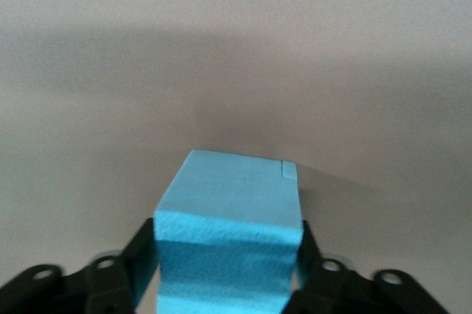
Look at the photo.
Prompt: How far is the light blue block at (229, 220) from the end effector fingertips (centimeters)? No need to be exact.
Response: 5 centimeters

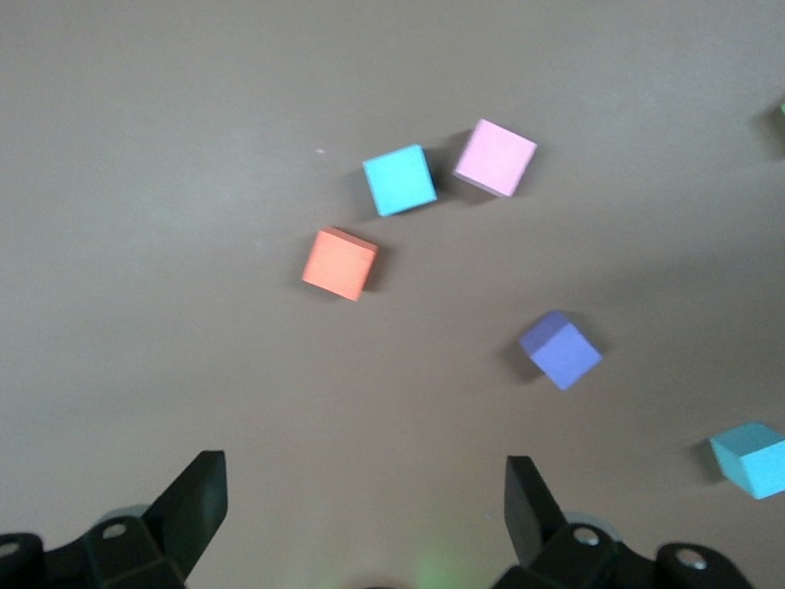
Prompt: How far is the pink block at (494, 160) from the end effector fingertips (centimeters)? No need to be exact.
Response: 40 centimeters

